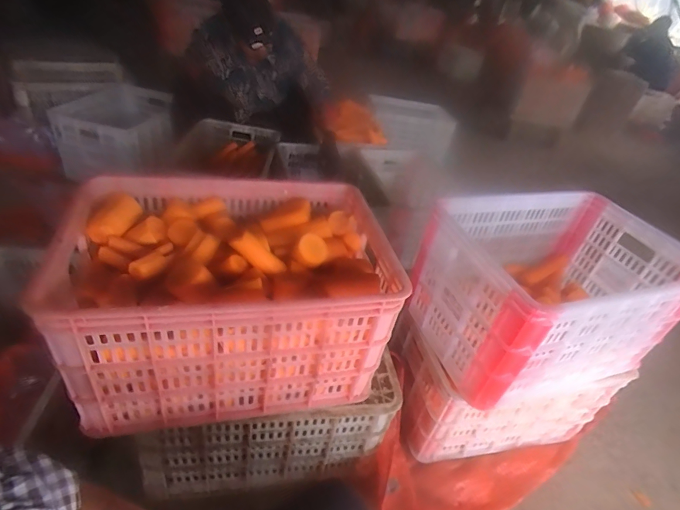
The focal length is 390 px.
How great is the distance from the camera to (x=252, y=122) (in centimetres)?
168.1

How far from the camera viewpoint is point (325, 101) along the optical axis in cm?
154.5

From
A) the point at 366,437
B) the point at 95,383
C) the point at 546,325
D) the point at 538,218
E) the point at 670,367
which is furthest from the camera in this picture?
the point at 670,367

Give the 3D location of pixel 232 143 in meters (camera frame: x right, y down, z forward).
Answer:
(-0.453, -0.468, 1.647)

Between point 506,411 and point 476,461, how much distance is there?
0.191 meters

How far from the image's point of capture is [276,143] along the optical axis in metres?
1.587

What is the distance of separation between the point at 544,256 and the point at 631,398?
548mm

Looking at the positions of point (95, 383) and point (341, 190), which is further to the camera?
point (341, 190)

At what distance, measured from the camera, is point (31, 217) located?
4.374 ft

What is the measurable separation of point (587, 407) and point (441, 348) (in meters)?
0.421

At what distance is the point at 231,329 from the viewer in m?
0.537

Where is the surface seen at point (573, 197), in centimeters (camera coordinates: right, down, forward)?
(56.1, -13.7, 93.9)

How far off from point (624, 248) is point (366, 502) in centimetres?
83.1

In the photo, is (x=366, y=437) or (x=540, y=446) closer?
(x=366, y=437)

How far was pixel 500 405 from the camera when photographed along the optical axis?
32.18 inches

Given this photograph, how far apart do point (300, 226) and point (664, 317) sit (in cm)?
71.9

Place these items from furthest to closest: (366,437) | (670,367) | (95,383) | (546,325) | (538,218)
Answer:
(670,367) → (538,218) → (366,437) → (546,325) → (95,383)

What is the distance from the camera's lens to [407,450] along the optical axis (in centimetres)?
97.2

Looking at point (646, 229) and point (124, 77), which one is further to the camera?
point (124, 77)

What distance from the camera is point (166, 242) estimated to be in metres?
0.653

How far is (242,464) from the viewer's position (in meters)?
0.772

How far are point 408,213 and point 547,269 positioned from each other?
47.5 cm

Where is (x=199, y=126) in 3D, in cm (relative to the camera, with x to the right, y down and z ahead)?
(-60.5, -55.2, 167.5)
